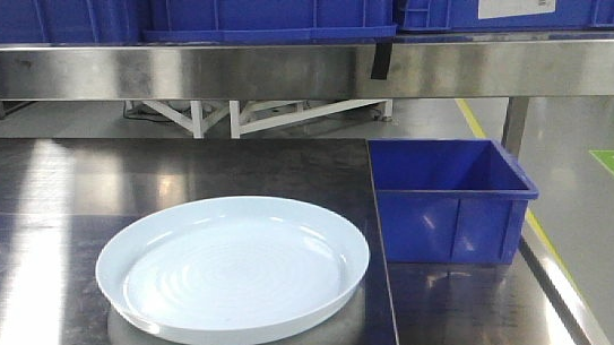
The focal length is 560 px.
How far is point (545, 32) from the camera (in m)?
0.67
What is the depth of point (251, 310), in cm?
35.9
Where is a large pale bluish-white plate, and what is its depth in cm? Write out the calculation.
Position in the image: (236, 270)
Endpoints: (96, 272), (364, 272)
Size in the image = 364 − 96 = 268 px
Actual size ≈ 17.7 cm
Depth = focal length × actual size ÷ size in the image = 560 × 17.7 ÷ 268 = 37.0 cm
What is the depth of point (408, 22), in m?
0.78
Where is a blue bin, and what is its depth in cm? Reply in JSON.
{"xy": [452, 197], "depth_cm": 106.2}
